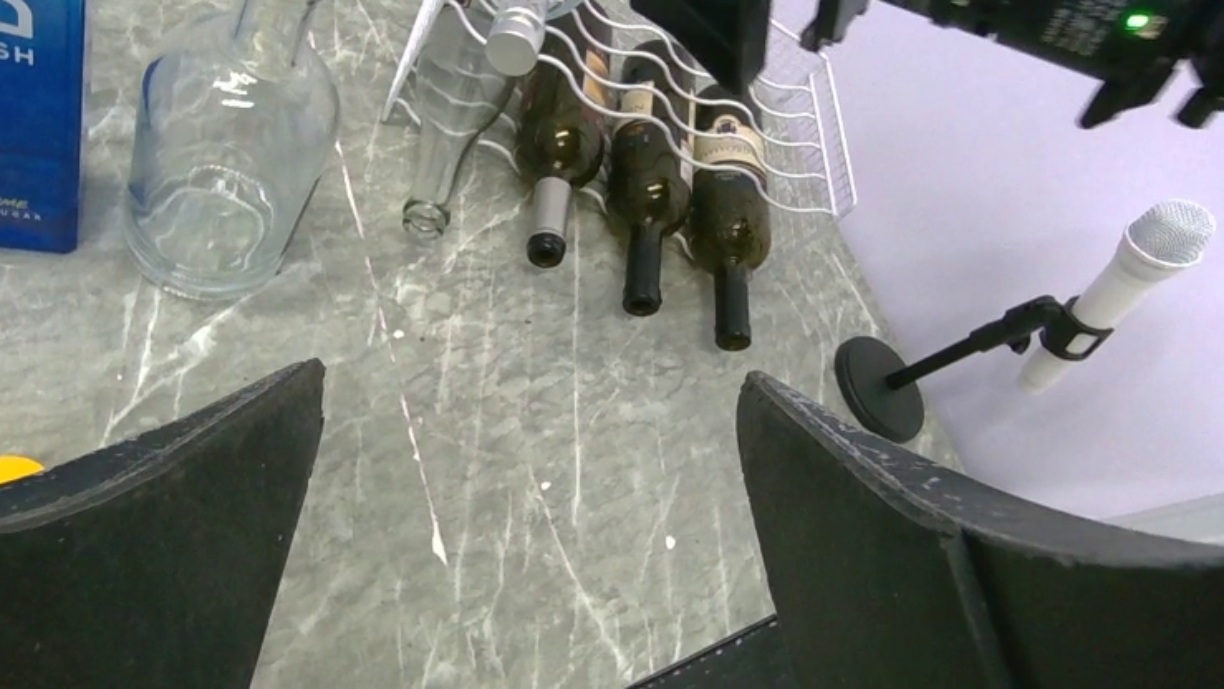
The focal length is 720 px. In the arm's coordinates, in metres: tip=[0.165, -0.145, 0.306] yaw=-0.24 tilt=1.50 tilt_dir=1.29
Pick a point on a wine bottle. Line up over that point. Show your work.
Wine bottle: at (562, 126)
Spot straight below the gripper: (232, 613)
Error right in the image ≈ 0.144 m
Error up in the image ≈ 0.365 m
Image right, in the arm's axes = (cos(yaw), sin(yaw)) = (cos(-0.24), sin(-0.24)) = (0.971, -0.238)
Image up, in the arm's axes = (-sin(yaw), cos(yaw)) = (0.238, 0.971)
Move = error right × image right + error up × image up = 0.144 × (0.971, -0.238) + 0.365 × (0.238, 0.971) = (0.227, 0.320) m
New position = tip + move = (0.165, -0.145) + (0.227, 0.320) = (0.392, 0.175) m
Length of the move = √(0.227² + 0.320²) = 0.392 m
Lined up before the move (within 0.02 m)? 0.392 ≥ 0.02, so no
